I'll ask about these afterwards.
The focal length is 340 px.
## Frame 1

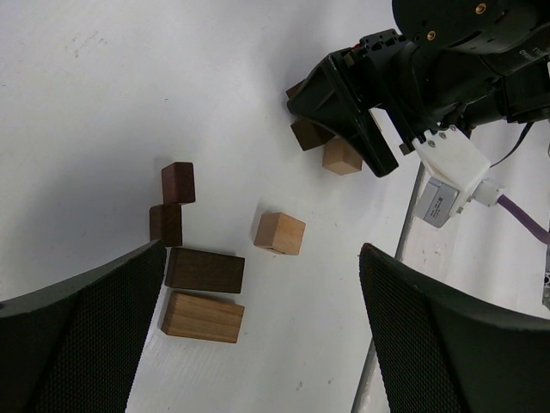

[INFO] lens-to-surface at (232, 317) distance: 0.267 m
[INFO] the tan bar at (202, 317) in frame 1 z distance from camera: 0.253 m
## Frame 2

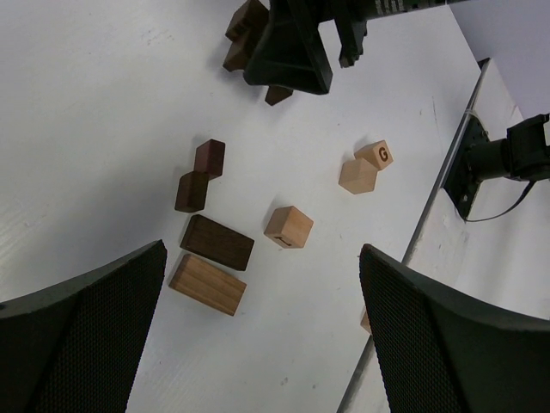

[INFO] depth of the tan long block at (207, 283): 0.274 m
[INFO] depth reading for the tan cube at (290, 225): 0.311 m
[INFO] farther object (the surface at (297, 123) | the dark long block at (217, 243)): the surface at (297, 123)
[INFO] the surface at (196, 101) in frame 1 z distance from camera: 0.279 m
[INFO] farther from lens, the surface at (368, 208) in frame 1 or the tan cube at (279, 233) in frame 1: the surface at (368, 208) in frame 1
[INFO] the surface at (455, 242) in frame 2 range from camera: 0.537 m
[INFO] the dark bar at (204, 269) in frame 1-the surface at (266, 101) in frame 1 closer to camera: the dark bar at (204, 269) in frame 1
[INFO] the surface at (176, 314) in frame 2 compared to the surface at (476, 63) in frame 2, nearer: the surface at (176, 314) in frame 2
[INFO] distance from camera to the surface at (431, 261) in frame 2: 0.490 m
